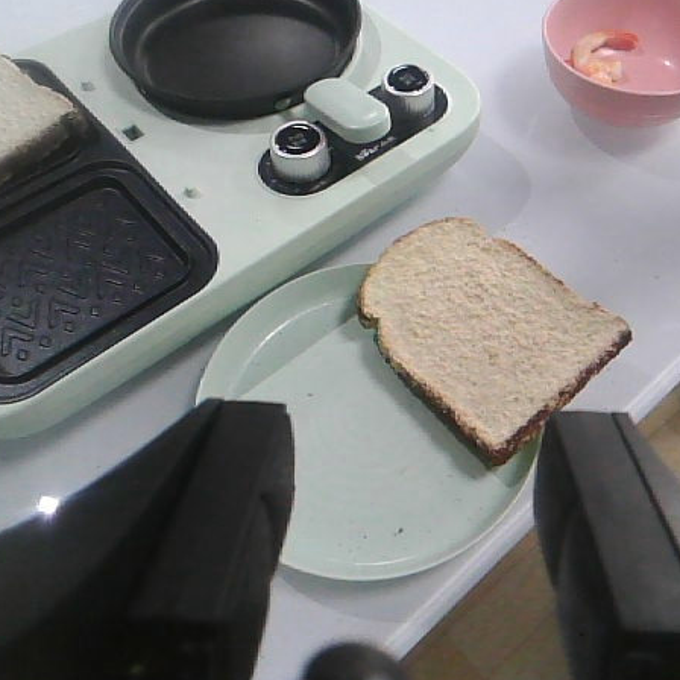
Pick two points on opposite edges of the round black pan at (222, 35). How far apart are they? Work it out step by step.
Actual size ≈ 16.0 cm
Opposite edges: (110, 37), (355, 37)
Size in pixels = 355 − 110 = 245 px
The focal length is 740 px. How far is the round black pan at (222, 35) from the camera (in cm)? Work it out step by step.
Depth = focal length × actual size / size in pixels = 740 × 16.0 / 245 = 48.3 cm
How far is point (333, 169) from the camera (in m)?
0.442
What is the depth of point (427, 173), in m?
0.472
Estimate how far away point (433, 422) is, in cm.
41.0
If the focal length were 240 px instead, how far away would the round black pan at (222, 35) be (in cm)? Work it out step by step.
Depth = focal length × actual size / size in pixels = 240 × 16.0 / 245 = 15.7 cm
